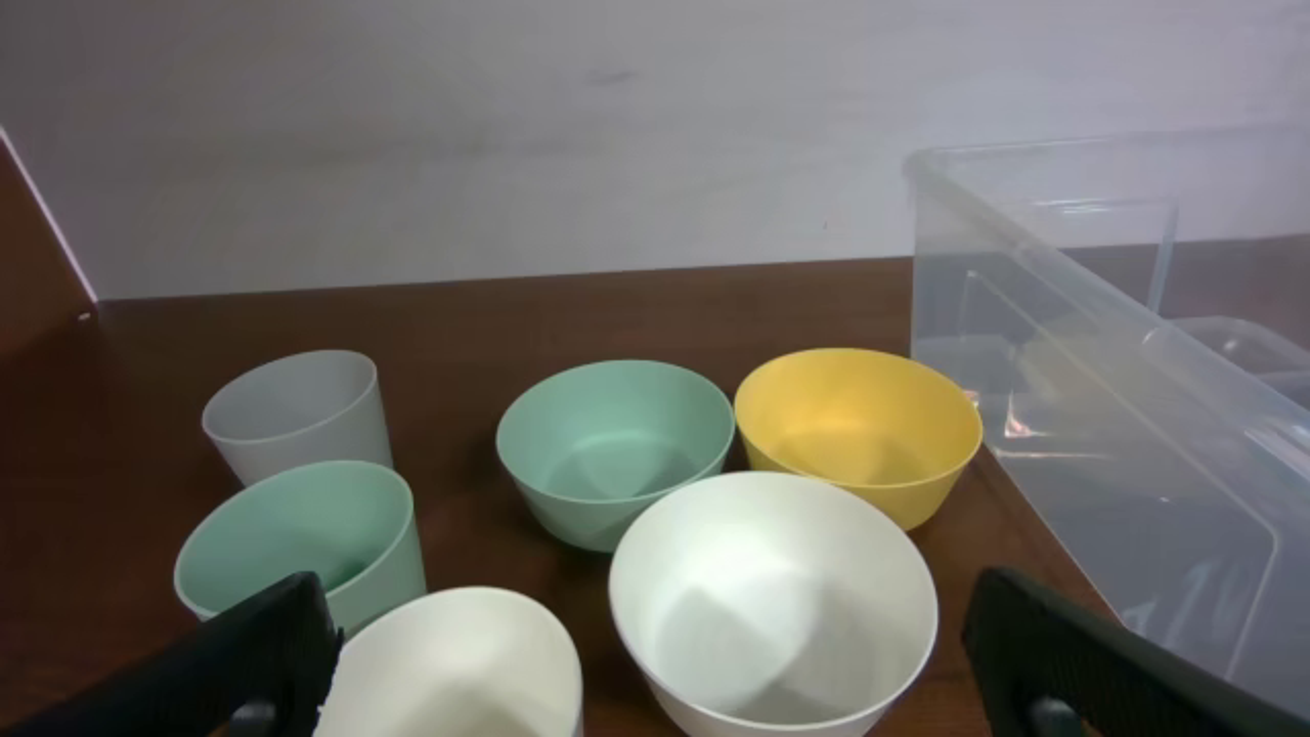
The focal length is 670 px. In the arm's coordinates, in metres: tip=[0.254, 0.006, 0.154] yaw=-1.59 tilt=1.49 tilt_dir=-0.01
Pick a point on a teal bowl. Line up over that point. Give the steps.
Teal bowl: pixel (621, 428)
Going straight down, the gripper lands: below the image
Offset right in the image: about -0.031 m
Offset up in the image: about 0.255 m
Image right, in the arm's axes = (cos(yaw), sin(yaw)) = (cos(-1.59), sin(-1.59)) = (-0.019, -1.000)
Image up, in the arm's axes = (-sin(yaw), cos(yaw)) = (1.000, -0.019)
Move = offset right * image right + offset up * image up = -0.031 * (-0.019, -1.000) + 0.255 * (1.000, -0.019) = (0.256, 0.026) m
Goal = tip + move = (0.254, 0.006) + (0.256, 0.026) = (0.510, 0.032) m
Length of the move = sqrt(0.256^2 + 0.026^2) = 0.257 m
Lined up to begin with (within 0.02 m)? 0.257 >= 0.02, so no
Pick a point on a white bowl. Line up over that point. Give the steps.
White bowl: pixel (461, 668)
Going straight down, the gripper lands: below the image
Offset right in the image: about -0.078 m
Offset up in the image: about 0.085 m
Image right, in the arm's axes = (cos(yaw), sin(yaw)) = (cos(-1.59), sin(-1.59)) = (-0.019, -1.000)
Image up, in the arm's axes = (-sin(yaw), cos(yaw)) = (1.000, -0.019)
Move = offset right * image right + offset up * image up = -0.078 * (-0.019, -1.000) + 0.085 * (1.000, -0.019) = (0.086, 0.076) m
Goal = tip + move = (0.254, 0.006) + (0.086, 0.076) = (0.340, 0.082) m
Length of the move = sqrt(0.086^2 + 0.076^2) = 0.115 m
Lined up to begin with (within 0.02 m)? 0.115 >= 0.02, so no
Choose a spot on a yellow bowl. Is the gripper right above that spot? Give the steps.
Yellow bowl: pixel (856, 420)
Going straight down, the gripper lands: below the image
Offset right in the image: about 0.107 m
Offset up in the image: about 0.255 m
Image right, in the arm's axes = (cos(yaw), sin(yaw)) = (cos(-1.59), sin(-1.59)) = (-0.019, -1.000)
Image up, in the arm's axes = (-sin(yaw), cos(yaw)) = (1.000, -0.019)
Move = offset right * image right + offset up * image up = 0.107 * (-0.019, -1.000) + 0.255 * (1.000, -0.019) = (0.253, -0.112) m
Goal = tip + move = (0.254, 0.006) + (0.253, -0.112) = (0.507, -0.106) m
Length of the move = sqrt(0.253^2 + (-0.112)^2) = 0.277 m
Lined up (within 0.02 m)? 0.277 >= 0.02, so no
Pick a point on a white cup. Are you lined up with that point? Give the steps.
White cup: pixel (316, 398)
Going straight down, the gripper lands: below the image
Offset right in the image: about -0.182 m
Offset up in the image: about 0.220 m
Image right, in the arm's axes = (cos(yaw), sin(yaw)) = (cos(-1.59), sin(-1.59)) = (-0.019, -1.000)
Image up, in the arm's axes = (-sin(yaw), cos(yaw)) = (1.000, -0.019)
Move = offset right * image right + offset up * image up = -0.182 * (-0.019, -1.000) + 0.220 * (1.000, -0.019) = (0.223, 0.178) m
Goal = tip + move = (0.254, 0.006) + (0.223, 0.178) = (0.477, 0.184) m
Length of the move = sqrt(0.223^2 + 0.178^2) = 0.285 m
Lined up (within 0.02 m)? 0.285 >= 0.02, so no
